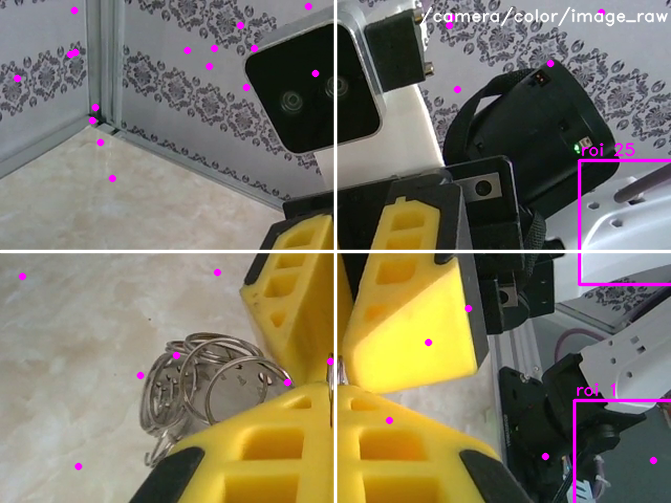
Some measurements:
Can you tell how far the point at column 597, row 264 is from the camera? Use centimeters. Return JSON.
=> {"value_cm": 26.1}
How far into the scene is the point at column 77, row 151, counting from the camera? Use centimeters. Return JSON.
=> {"value_cm": 59.7}
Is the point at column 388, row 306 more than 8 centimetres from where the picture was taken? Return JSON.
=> {"value": true}
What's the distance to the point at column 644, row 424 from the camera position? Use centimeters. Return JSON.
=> {"value_cm": 62.1}
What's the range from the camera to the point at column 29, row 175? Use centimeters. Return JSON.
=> {"value_cm": 53.6}
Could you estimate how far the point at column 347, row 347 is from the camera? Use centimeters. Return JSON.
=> {"value_cm": 9.8}
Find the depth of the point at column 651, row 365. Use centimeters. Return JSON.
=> {"value_cm": 37.9}
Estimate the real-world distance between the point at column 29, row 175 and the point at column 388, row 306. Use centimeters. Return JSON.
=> {"value_cm": 60.6}
